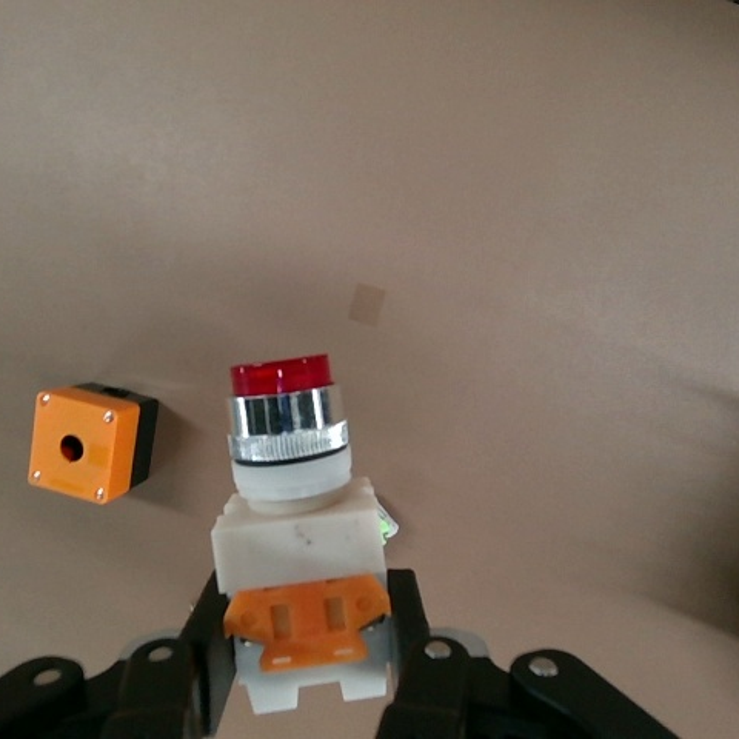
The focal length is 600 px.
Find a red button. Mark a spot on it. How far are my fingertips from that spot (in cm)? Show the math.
Where the fingertips would meet: at (315, 601), depth ~ 16.4 cm
Red button: at (305, 373), depth ~ 13.2 cm
Forward = object depth - fingertip depth = 13.2 - 16.4 = -3.2 cm
Right of the fingertips ~ 0.0 cm
Down from the fingertips ~ -6.3 cm
Distance = sqrt(forward**2 + right**2 + down**2) = sqrt((-3.2)**2 + 0.0**2 + (-6.3)**2) = 7.1 cm
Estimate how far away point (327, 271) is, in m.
0.473
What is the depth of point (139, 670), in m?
0.111
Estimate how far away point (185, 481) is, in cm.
52.1
